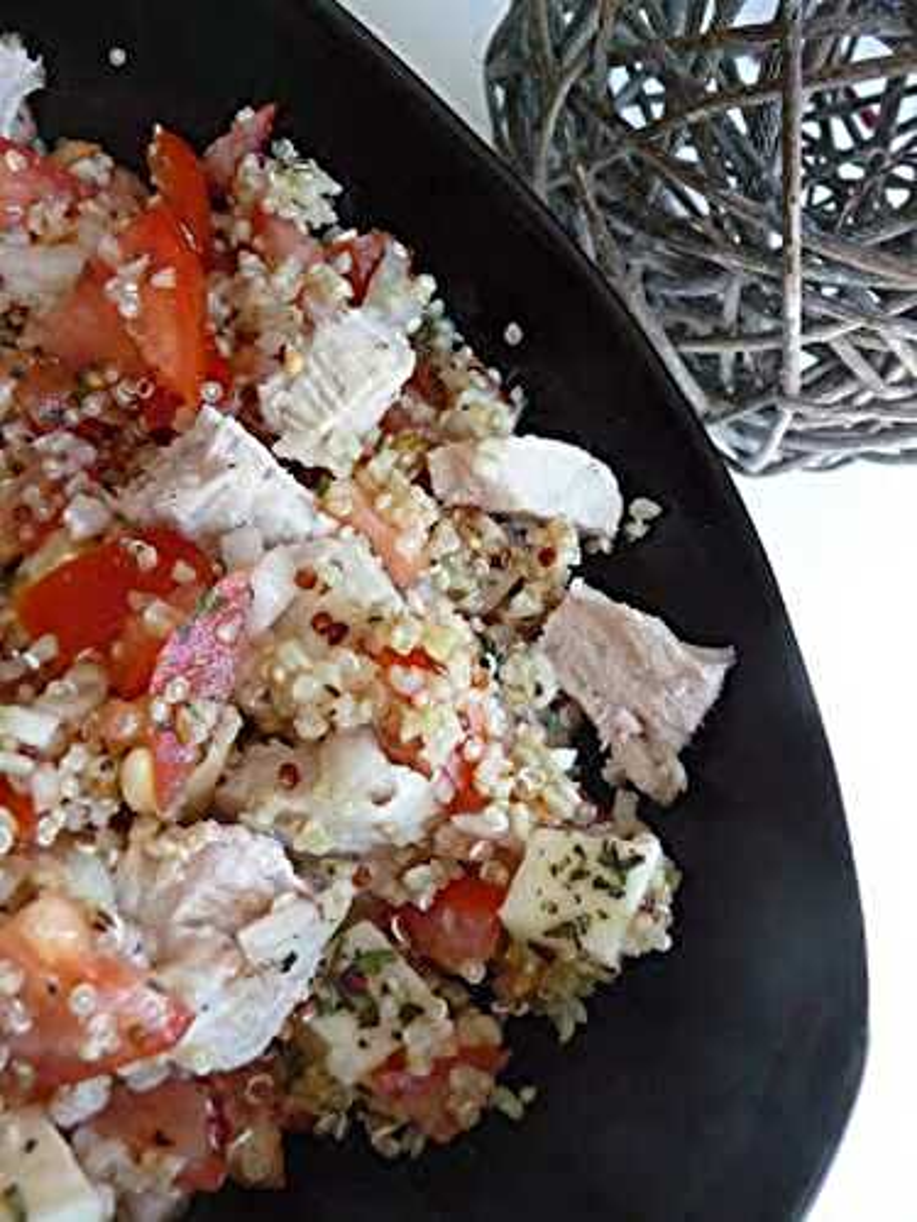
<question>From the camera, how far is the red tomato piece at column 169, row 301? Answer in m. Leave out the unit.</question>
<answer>0.390</answer>
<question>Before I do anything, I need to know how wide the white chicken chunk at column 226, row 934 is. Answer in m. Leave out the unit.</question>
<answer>0.027</answer>
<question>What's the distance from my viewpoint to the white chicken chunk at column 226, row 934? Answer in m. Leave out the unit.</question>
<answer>0.368</answer>
